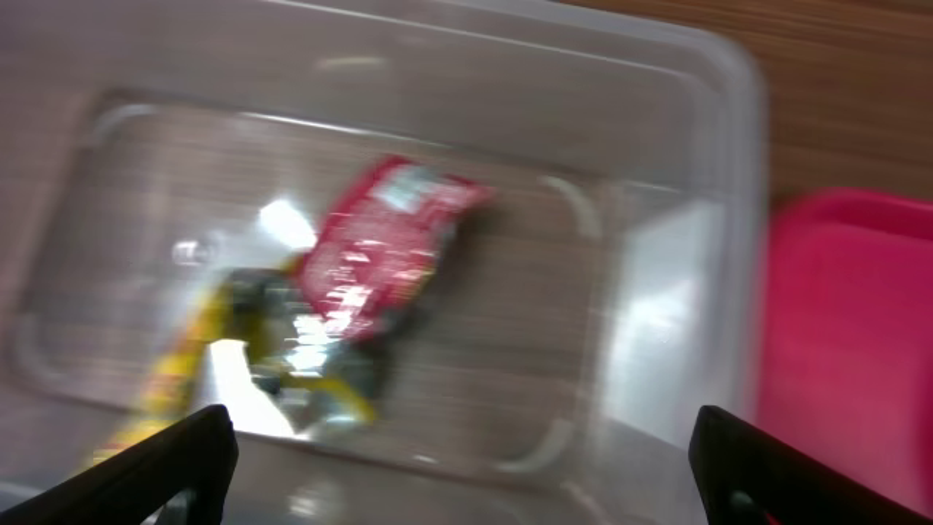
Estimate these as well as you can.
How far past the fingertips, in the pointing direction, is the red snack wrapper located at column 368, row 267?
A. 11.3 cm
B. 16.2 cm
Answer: A
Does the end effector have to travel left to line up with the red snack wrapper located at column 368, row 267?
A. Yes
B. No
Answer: A
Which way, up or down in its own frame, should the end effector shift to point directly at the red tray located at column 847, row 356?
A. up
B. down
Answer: B
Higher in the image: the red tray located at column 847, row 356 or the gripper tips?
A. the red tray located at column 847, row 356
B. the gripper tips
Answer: A
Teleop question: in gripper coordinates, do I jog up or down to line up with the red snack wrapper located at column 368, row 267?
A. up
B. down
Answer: B
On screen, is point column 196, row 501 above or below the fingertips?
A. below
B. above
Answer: A
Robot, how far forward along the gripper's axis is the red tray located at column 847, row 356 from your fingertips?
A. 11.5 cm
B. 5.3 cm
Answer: A
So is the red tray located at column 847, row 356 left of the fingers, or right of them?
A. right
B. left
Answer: A
